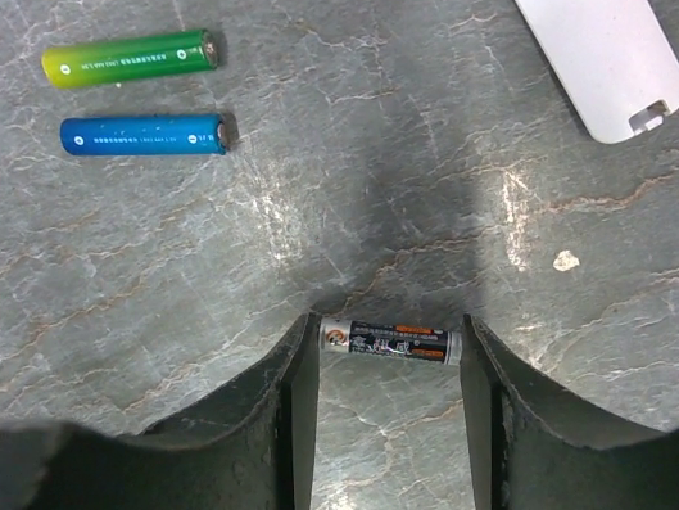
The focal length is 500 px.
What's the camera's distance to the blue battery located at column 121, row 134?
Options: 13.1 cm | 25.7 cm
13.1 cm
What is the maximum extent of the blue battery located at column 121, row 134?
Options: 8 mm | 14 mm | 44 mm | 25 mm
44 mm
